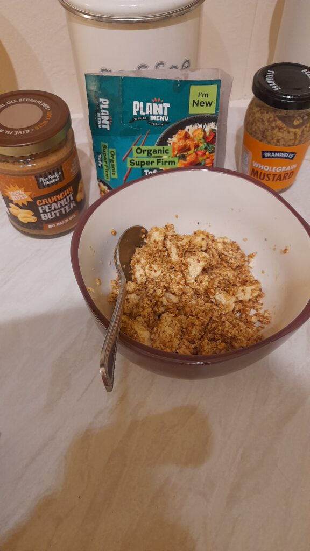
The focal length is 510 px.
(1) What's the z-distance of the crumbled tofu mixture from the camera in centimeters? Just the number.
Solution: 46.4
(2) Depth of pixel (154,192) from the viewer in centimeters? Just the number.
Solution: 49.0
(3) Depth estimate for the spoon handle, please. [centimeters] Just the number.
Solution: 35.9
